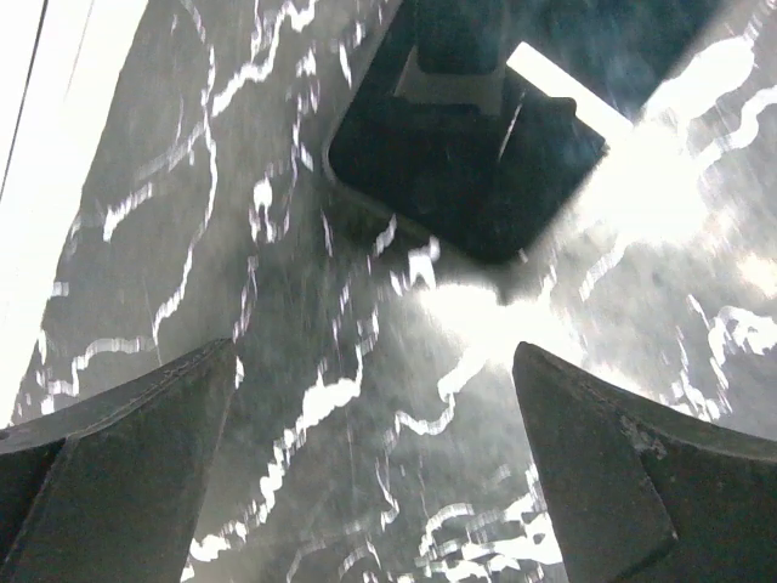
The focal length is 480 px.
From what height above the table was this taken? 14.7 centimetres.
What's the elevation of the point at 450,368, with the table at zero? 0.0 centimetres.
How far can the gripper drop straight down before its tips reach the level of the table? 2.4 centimetres.
